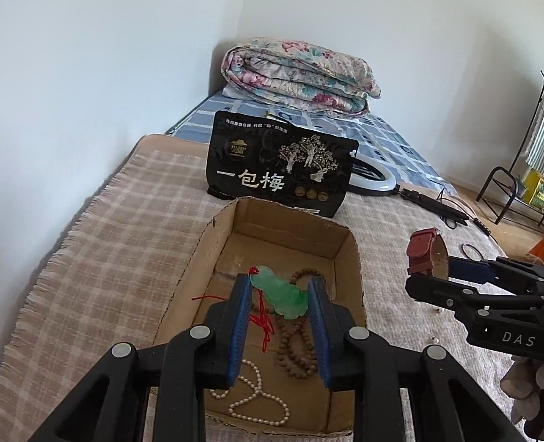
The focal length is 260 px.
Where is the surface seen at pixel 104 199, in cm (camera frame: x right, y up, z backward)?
(-27.4, 3.4, -36.3)

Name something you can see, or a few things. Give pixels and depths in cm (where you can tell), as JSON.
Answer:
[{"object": "watch", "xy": [424, 250], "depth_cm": 16.1}, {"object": "checked blanket", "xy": [107, 263], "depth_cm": 28.0}, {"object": "white pearl string", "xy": [253, 400]}, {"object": "green jade pendant", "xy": [282, 295], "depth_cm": 12.1}, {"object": "brown wooden bead string", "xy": [298, 351]}, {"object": "folded floral quilt", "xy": [301, 75], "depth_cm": 103.4}]

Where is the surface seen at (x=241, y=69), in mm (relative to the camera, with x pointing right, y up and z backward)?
(-135, 660, -999)

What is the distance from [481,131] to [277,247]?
2203 mm

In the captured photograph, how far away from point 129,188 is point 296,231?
0.297 m

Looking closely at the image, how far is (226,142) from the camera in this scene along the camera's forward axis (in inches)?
15.55

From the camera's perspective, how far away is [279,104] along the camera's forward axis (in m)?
1.107

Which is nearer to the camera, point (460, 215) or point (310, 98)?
point (460, 215)

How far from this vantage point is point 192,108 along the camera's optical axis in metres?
0.896

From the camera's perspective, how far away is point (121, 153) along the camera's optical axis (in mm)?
457

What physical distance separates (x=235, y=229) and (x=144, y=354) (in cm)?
30.0

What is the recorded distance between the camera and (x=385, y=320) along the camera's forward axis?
0.303m

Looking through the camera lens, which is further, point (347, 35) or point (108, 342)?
point (347, 35)

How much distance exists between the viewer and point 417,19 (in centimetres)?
111.7

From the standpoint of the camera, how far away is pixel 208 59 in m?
0.908

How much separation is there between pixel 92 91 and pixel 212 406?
446 mm

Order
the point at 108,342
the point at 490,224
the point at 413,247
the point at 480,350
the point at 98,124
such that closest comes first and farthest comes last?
the point at 413,247
the point at 108,342
the point at 480,350
the point at 98,124
the point at 490,224

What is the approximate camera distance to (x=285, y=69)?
1015 mm
